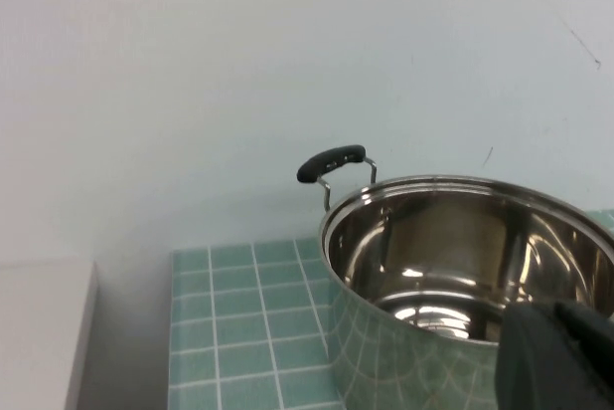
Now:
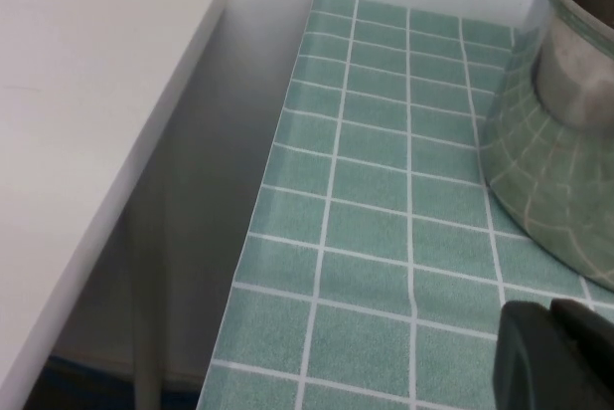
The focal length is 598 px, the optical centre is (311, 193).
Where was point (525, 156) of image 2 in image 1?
[358, 380]
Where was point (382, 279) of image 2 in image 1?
out of view
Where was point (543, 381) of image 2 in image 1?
on the gripper
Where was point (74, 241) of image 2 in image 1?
out of view
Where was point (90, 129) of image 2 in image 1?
out of view
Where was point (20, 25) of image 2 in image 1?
out of view
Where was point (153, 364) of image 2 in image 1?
out of view
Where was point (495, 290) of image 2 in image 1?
out of view
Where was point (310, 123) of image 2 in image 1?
[194, 393]
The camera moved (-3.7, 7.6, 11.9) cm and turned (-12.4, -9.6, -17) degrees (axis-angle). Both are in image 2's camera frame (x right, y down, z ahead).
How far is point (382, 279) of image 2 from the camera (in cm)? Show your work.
Match in image 1: out of view, so can't triangulate
Depth ≈ 30.5 cm
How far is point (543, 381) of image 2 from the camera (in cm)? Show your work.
Match in image 1: it moves with the camera, so can't triangulate
Depth ≈ 8.2 cm
